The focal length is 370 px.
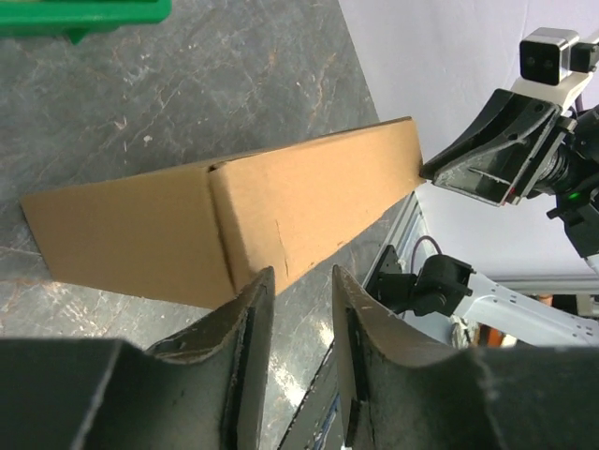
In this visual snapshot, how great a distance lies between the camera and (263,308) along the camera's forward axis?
4.38 inches

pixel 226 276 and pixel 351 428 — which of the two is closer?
pixel 351 428

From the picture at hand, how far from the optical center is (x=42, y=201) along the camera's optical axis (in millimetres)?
225

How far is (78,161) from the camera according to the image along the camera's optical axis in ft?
0.901

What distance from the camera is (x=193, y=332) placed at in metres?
0.082

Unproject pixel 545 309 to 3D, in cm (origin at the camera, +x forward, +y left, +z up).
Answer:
(52.9, -34.9, -12.2)

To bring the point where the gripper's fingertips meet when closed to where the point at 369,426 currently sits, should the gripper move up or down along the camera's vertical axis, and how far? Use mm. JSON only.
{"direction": "down", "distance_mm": 18}

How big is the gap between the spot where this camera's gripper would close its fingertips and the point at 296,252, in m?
0.029

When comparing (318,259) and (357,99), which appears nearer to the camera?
(318,259)

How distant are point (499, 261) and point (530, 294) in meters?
0.105

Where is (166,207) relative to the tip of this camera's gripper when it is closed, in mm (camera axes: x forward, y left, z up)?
(12, 59, 27)

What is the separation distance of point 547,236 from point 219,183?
84.5cm

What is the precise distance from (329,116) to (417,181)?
0.291m

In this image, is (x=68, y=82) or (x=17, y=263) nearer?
(x=17, y=263)

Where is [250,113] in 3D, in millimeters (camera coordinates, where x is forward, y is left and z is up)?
(434, 65, 132)

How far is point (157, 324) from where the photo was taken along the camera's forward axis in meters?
0.313

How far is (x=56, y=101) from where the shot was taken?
267 mm

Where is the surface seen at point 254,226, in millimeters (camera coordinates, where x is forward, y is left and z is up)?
(155, 22, 0)

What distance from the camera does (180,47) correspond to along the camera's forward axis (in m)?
0.362

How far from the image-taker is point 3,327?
0.752 ft

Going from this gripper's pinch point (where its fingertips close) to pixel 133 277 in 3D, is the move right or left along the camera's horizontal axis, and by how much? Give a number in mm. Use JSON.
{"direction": "left", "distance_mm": 90}

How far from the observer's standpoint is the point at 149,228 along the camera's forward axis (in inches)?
6.81

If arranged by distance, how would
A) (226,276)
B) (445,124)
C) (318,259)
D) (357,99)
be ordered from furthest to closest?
(445,124), (357,99), (318,259), (226,276)

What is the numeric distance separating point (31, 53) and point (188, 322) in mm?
241

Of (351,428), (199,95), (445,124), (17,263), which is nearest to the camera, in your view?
(351,428)

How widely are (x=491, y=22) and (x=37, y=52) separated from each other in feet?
2.106

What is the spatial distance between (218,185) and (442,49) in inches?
25.77
